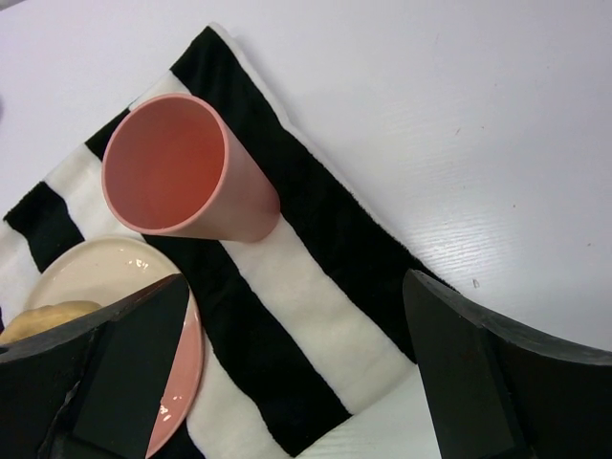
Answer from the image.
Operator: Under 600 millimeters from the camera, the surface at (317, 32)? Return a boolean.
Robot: true
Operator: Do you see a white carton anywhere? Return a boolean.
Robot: false
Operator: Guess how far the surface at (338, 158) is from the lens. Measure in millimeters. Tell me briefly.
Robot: It's roughly 330 millimeters from the lens.
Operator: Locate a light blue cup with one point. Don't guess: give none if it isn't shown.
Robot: none
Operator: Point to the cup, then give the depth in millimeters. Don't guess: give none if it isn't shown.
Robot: (182, 177), 284 millimeters
